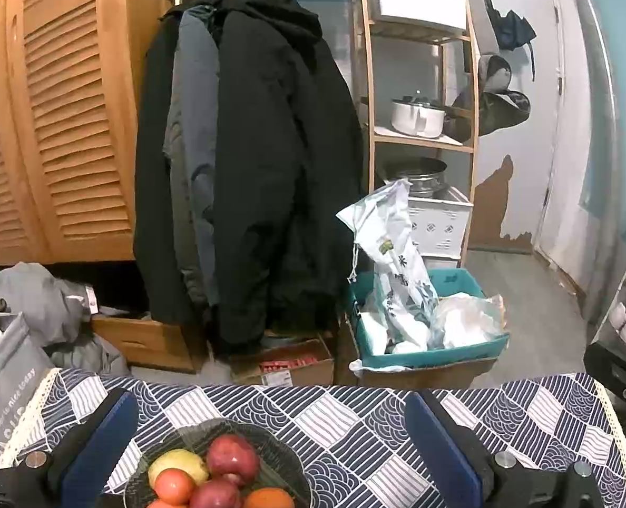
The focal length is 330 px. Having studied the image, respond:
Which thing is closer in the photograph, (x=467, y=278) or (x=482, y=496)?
(x=482, y=496)

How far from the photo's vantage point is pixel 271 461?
374mm

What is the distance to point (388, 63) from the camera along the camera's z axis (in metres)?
0.903

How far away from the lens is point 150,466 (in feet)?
1.039

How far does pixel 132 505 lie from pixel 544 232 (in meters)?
2.205

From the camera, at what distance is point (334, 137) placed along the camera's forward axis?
0.645m

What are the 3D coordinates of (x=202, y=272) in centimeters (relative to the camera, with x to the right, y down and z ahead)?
(-22.1, 3.5, 62.3)

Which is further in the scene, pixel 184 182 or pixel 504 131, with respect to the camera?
pixel 504 131

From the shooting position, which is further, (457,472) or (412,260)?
(412,260)

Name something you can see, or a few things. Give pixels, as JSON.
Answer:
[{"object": "navy-and-white patterned tablecloth", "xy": [404, 447]}, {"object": "dark glass bowl", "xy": [219, 505]}]

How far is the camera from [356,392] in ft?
1.536

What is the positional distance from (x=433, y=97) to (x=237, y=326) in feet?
3.100

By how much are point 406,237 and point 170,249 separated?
0.515m

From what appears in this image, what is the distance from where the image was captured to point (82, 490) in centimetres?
5.2

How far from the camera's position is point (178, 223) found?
1.924 feet

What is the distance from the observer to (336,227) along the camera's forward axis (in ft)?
2.133

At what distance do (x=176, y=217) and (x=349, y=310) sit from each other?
42.2cm

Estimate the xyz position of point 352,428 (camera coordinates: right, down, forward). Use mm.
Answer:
(63, 248, 414)
